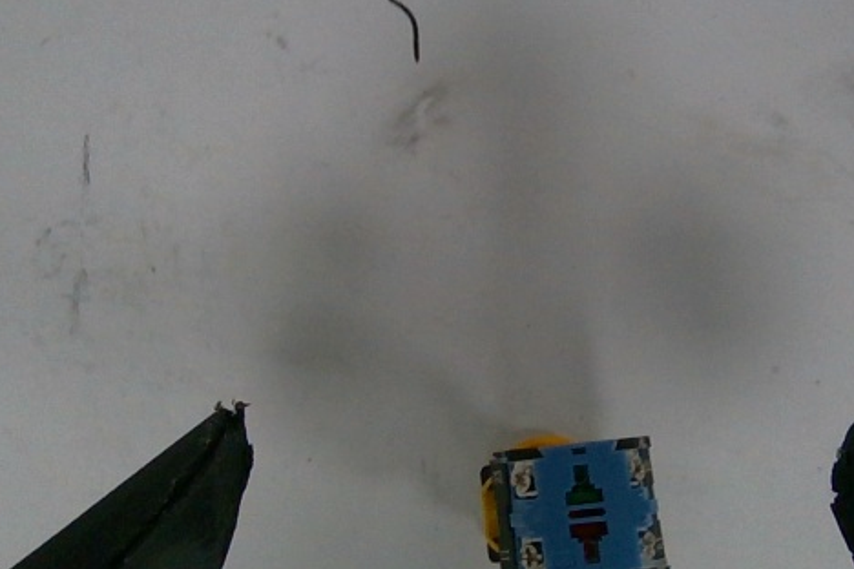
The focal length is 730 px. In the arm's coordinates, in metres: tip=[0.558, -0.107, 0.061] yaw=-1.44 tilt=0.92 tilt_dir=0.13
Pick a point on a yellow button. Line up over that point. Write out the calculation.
Yellow button: pixel (588, 515)
Going straight down, the gripper lands at: (501, 471)
Offset right in the image: about 0.019 m
Offset up in the image: about -0.010 m
Image right, in the arm's axes = (cos(yaw), sin(yaw)) = (cos(-1.44), sin(-1.44)) = (0.130, -0.991)
Image up, in the arm's axes = (-sin(yaw), cos(yaw)) = (0.991, 0.130)
Move = offset right * image right + offset up * image up = 0.019 * (0.130, -0.991) + (-0.010) * (0.991, 0.130) = (-0.007, -0.020) m
Target = tip + move = (0.558, -0.107) + (-0.007, -0.020) = (0.551, -0.127) m
Distance to move = sqrt((-0.007)^2 + (-0.020)^2) = 0.021 m
Already lined up (within 0.02 m)? 0.021 >= 0.02, so no
